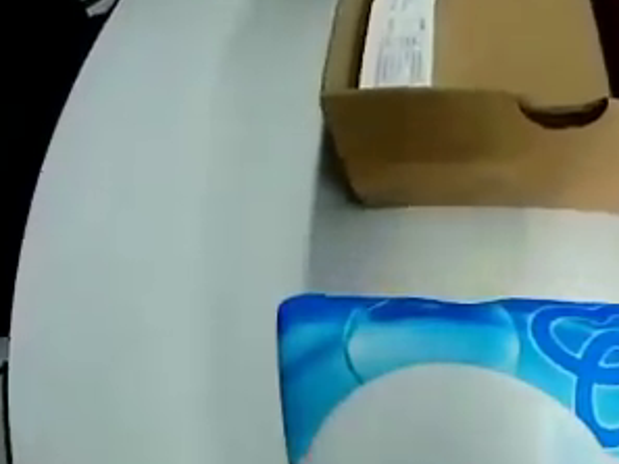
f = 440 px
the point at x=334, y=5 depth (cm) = 28.8
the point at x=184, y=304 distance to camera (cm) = 23.9
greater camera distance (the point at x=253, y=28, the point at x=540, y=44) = point at x=253, y=28
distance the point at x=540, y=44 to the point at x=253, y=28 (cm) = 19.5
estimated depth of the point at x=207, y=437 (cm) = 21.0
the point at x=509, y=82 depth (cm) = 22.6
